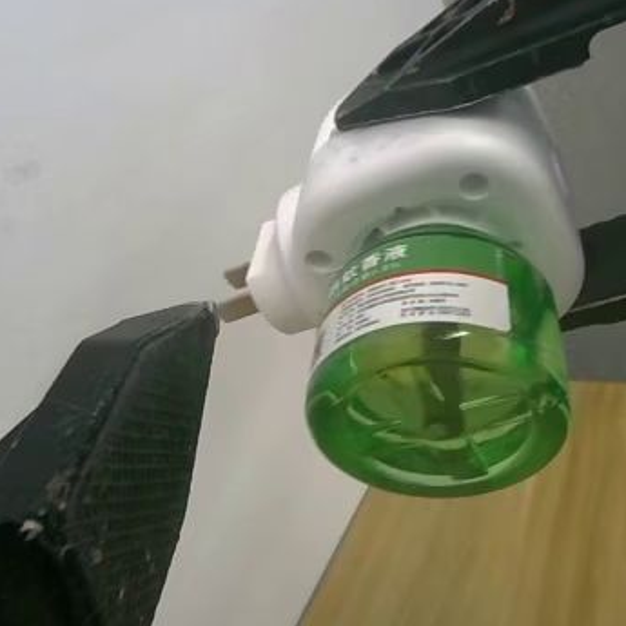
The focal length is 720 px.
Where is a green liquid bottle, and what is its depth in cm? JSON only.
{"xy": [470, 361], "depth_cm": 10.6}
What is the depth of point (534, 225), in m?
0.127
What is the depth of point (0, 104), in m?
0.242
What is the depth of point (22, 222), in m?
0.249
